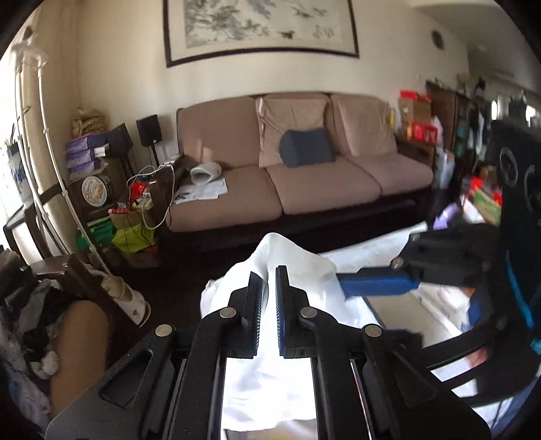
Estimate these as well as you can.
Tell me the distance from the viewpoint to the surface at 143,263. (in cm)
The depth is 115.3 centimetres.
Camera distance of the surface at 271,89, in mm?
The depth is 1450 millimetres.
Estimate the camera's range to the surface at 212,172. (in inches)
Approximately 48.6 inches.
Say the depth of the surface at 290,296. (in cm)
That's 9.5 centimetres.
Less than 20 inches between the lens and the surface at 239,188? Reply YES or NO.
NO
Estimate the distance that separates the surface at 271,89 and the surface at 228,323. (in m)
About 1.751 metres.
